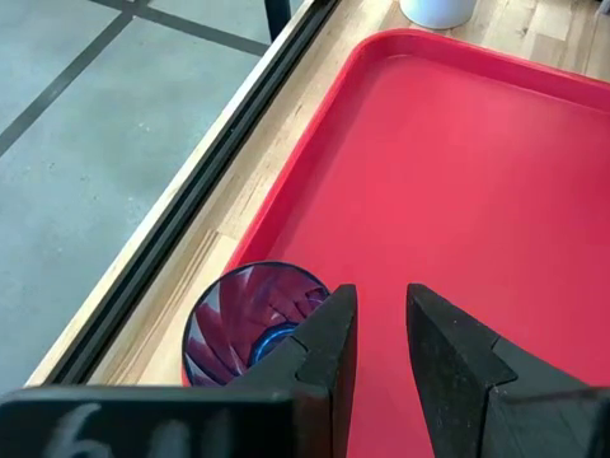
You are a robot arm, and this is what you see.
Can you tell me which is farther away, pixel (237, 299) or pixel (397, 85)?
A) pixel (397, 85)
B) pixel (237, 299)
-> A) pixel (397, 85)
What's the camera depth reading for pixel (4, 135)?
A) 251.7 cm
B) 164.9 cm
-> B) 164.9 cm
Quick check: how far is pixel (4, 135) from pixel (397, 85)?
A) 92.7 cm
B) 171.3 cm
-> B) 171.3 cm
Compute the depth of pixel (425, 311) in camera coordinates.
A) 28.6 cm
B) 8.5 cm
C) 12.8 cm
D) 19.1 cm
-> B) 8.5 cm
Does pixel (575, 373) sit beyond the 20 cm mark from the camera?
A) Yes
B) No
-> A) Yes
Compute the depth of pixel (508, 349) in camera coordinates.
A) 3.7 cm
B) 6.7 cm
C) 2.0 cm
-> B) 6.7 cm
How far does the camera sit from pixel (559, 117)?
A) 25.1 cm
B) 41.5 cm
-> B) 41.5 cm
